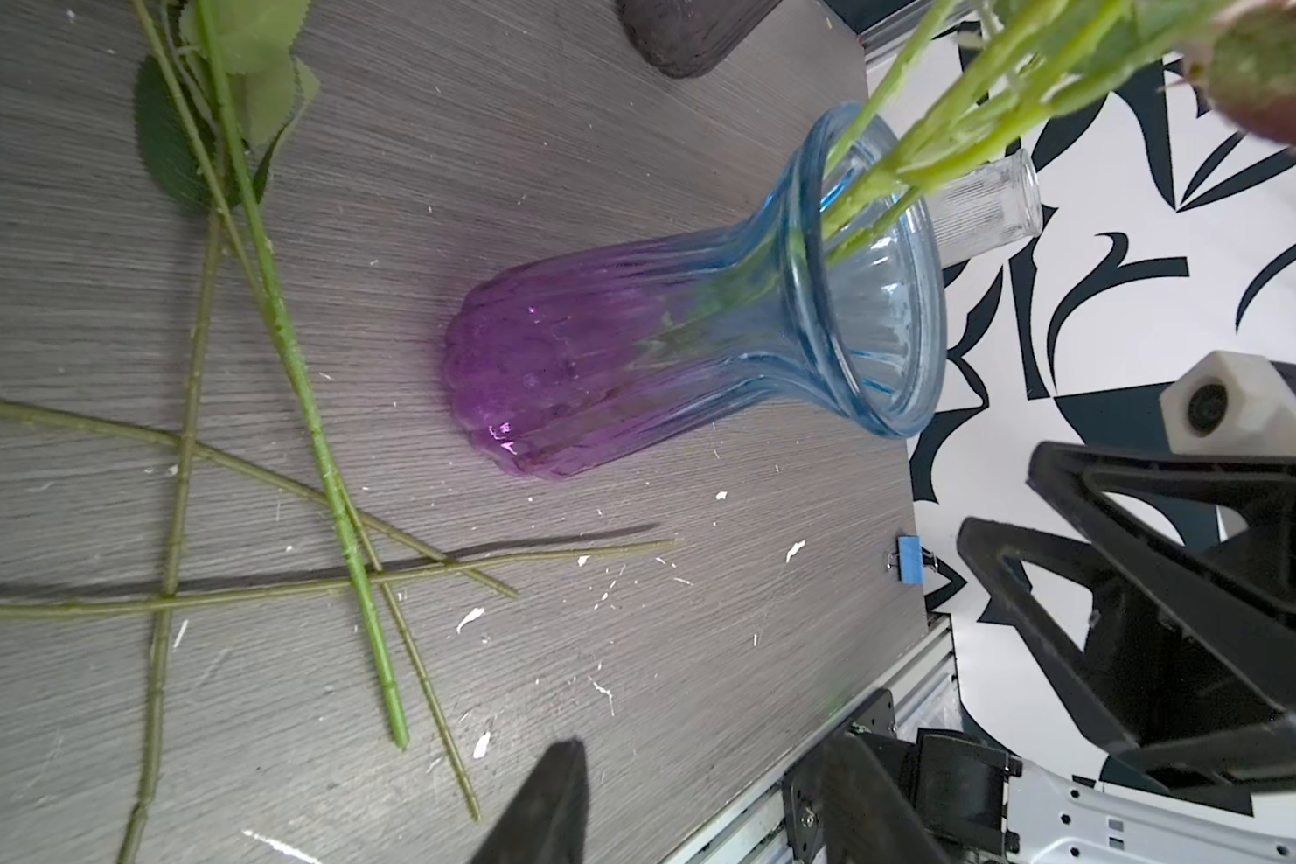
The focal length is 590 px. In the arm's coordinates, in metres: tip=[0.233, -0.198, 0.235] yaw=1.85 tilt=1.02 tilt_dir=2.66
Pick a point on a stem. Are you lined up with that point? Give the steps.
Stem: pixel (63, 417)
Going straight down, the gripper lands at: (283, 651)
Error right in the image ≈ -0.073 m
Error up in the image ≈ 0.078 m
Image right, in the arm's axes = (cos(yaw), sin(yaw)) = (cos(1.85), sin(1.85)) = (-0.276, 0.961)
Image up, in the arm's axes = (-sin(yaw), cos(yaw)) = (-0.961, -0.276)
Move = error right × image right + error up × image up = -0.073 × (-0.276, 0.961) + 0.078 × (-0.961, -0.276) = (-0.055, -0.092) m
New position = tip + move = (0.233, -0.198) + (-0.055, -0.092) = (0.178, -0.290) m
Length of the move = √((-0.055)² + (-0.092)²) = 0.107 m
Lined up (within 0.02 m)? 0.107 ≥ 0.02, so no
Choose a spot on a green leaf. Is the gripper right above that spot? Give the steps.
Green leaf: pixel (261, 6)
Going straight down, the gripper lands at: (283, 651)
Error right in the image ≈ -0.044 m
Error up in the image ≈ 0.231 m
Image right, in the arm's axes = (cos(yaw), sin(yaw)) = (cos(1.85), sin(1.85)) = (-0.276, 0.961)
Image up, in the arm's axes = (-sin(yaw), cos(yaw)) = (-0.961, -0.276)
Move = error right × image right + error up × image up = -0.044 × (-0.276, 0.961) + 0.231 × (-0.961, -0.276) = (-0.210, -0.106) m
New position = tip + move = (0.233, -0.198) + (-0.210, -0.106) = (0.023, -0.304) m
Length of the move = √((-0.210)² + (-0.106)²) = 0.235 m
Lined up (within 0.02 m)? 0.235 ≥ 0.02, so no
